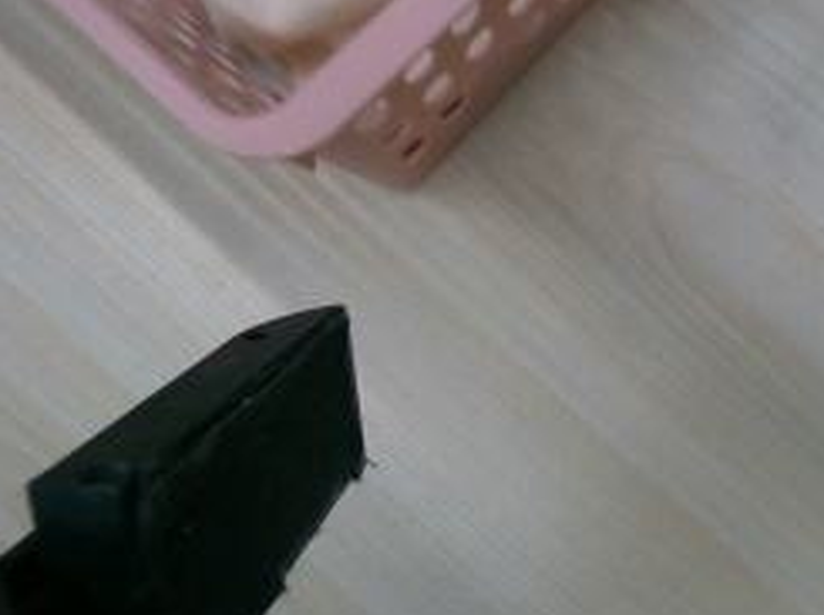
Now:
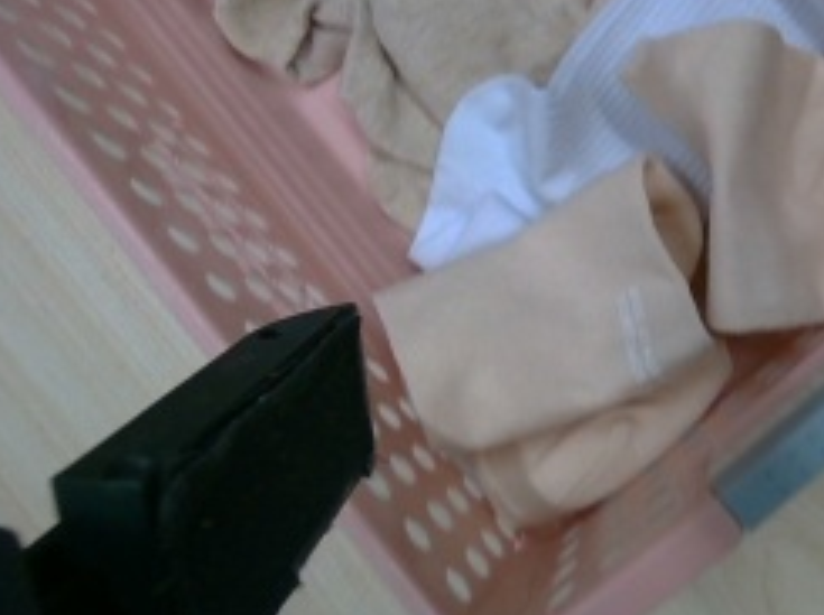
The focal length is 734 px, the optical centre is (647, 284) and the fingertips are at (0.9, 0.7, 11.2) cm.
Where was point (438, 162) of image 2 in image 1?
out of view
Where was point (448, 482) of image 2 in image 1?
[252, 66]
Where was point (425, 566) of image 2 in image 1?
[191, 73]
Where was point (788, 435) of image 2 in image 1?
out of view
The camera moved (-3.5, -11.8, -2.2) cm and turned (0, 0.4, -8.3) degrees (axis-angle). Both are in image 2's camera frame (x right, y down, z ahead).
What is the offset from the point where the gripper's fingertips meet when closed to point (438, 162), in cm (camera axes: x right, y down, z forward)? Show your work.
In image 1: out of view, so can't triangulate
Depth ≈ 22.4 cm
Right of the camera = (x − centre x) × depth / focal length = (438 − 647) × 22.4 / 734 = -6.4 cm
Down from the camera = (y − centre y) × depth / focal length = (162 − 284) × 22.4 / 734 = -3.7 cm
Offset = (right, down, depth) − fingertips = (-6.4, -3.7, 22.4) − (0.9, 0.7, 11.2) = (-7.3, -4.4, 11.2) cm
Between the fingers? no
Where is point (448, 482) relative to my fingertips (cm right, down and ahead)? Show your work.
In image 1: (252, 66)
Lens distortion: small
Corrected for the turn = (252, 66) rotated by (0, -0.4, 8.3) degrees = (281, 10)
Shift in y = 10 − 482 = -472 px
Pixels from centre = 10 − 284 = -274 px
Depth = (focal length × move down − pixels from centre × move ahead) / shift = (734 × (-11.8) − (-274) × (-2.2)) / (-472) = (-8661.2 − 602.8) / (-472) = -9264 / (-472) = 19.6 cm
Right of the camera = (x − centre x) × depth / focal length = (448 − 647) × 19.6 / 734 = -5.3 cm
Down from the camera = (y − centre y) × depth / focal length = (482 − 284) × 19.6 / 734 = 5.3 cm
Offset = (right, down, depth) − fingertips = (-5.3, 5.3, 19.6) − (0.9, 0.7, 11.2) = (-6.2, 4.6, 8.4) cm
Between the fingers? no
